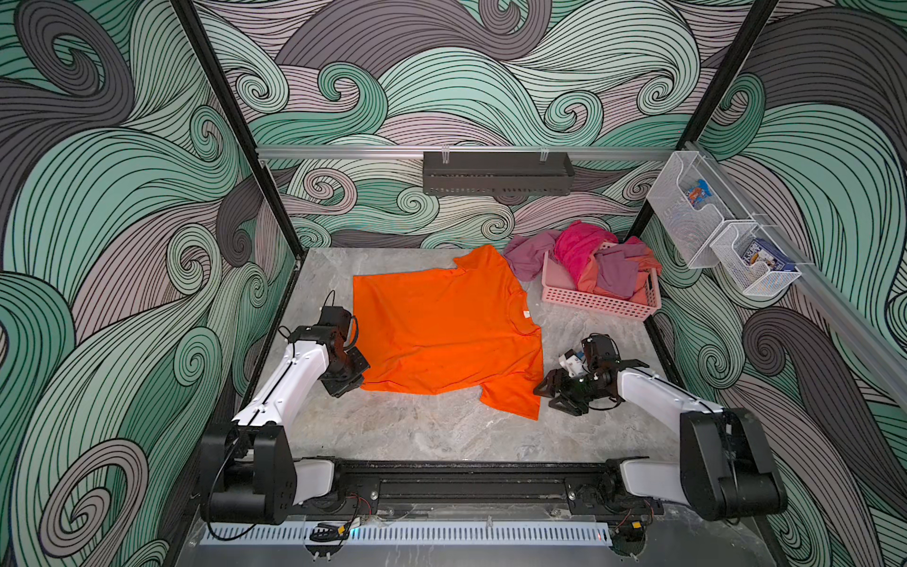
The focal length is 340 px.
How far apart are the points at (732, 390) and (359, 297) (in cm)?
102.3
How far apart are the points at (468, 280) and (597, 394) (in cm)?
53.6
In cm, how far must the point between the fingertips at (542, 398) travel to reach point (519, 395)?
6.0
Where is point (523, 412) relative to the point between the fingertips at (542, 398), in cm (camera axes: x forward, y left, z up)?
0.2, 4.7, -3.7
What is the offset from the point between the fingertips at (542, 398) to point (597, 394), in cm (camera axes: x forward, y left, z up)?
-13.5, -8.1, 5.5
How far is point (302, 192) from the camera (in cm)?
109.2
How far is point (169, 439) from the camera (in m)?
0.692
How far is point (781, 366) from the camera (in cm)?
69.7
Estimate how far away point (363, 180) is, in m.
1.057
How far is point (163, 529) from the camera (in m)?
0.680
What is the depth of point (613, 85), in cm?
85.5
